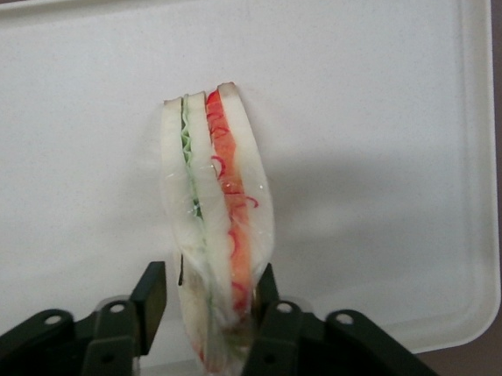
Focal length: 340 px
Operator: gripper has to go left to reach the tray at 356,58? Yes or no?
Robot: No
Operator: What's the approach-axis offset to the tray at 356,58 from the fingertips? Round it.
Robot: Roughly 7 centimetres
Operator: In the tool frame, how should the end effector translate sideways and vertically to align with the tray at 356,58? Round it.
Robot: Right by 9 centimetres, then up by 11 centimetres
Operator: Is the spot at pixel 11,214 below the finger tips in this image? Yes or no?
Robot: No
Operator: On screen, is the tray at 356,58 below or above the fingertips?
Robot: Above
